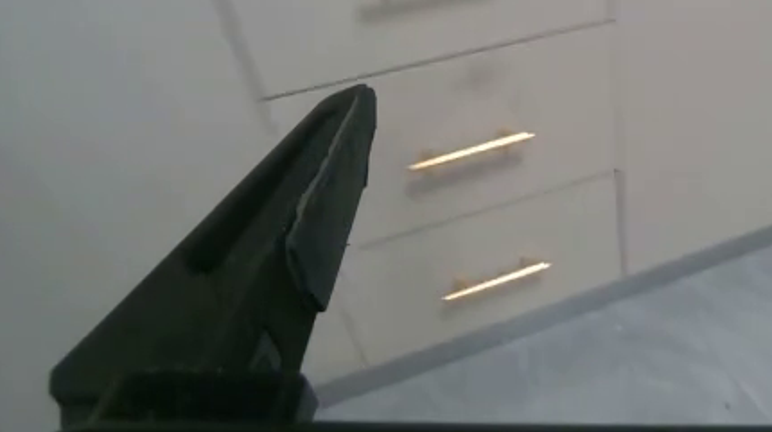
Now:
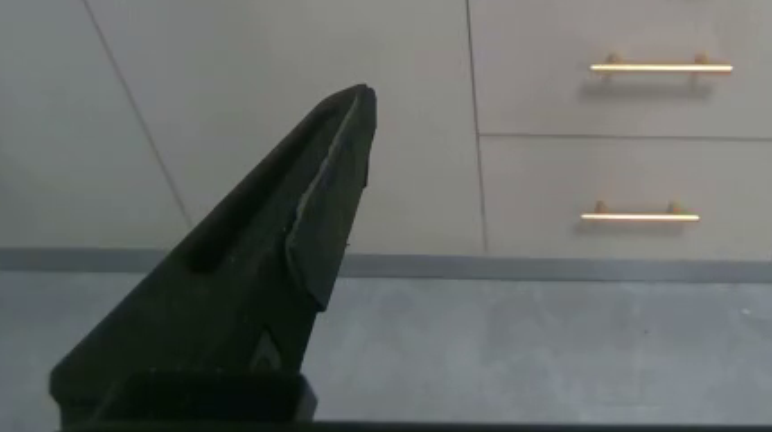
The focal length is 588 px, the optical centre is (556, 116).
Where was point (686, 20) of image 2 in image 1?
[481, 105]
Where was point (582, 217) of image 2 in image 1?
[445, 300]
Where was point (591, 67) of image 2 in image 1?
[410, 167]
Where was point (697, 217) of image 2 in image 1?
[547, 264]
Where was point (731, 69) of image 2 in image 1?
[531, 135]
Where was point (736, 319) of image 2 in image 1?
[610, 339]
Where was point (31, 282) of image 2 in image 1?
out of view
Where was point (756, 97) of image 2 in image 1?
[560, 150]
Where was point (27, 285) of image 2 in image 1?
out of view
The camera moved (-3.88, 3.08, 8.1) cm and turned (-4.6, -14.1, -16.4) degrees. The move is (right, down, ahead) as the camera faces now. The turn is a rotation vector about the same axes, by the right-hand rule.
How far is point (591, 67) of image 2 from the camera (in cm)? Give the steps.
Same point in image 1: (410, 167)
Lens distortion: small
Corrected for the turn = (410, 167) rotated by (4.6, 14.1, 16.4) degrees = (554, 98)
Shift in x = 554 - 591 = -37 px
Pixels from centre = 554 - 556 = -2 px
Depth = (focal length × move right - pixels from centre × move ahead) / shift = (588 × (-3.88) - (-2) × 8.1) / (-37) = (-2281.44 - (-16.2)) / (-37) = -2265.24 / (-37) = 61.2 cm
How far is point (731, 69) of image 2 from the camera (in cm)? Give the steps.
Same point in image 1: (531, 135)
Lens distortion: small
Corrected for the turn = (531, 135) rotated by (4.6, 14.1, 16.4) degrees = (678, 101)
Shift in x = 678 - 731 = -53 px
Pixels from centre = 678 - 556 = 122 px
Depth = (focal length × move right - pixels from centre × move ahead) / shift = (588 × (-3.88) - 122 × 8.1) / (-53) = (-2281.44 - 988.2) / (-53) = -3269.64 / (-53) = 61.7 cm
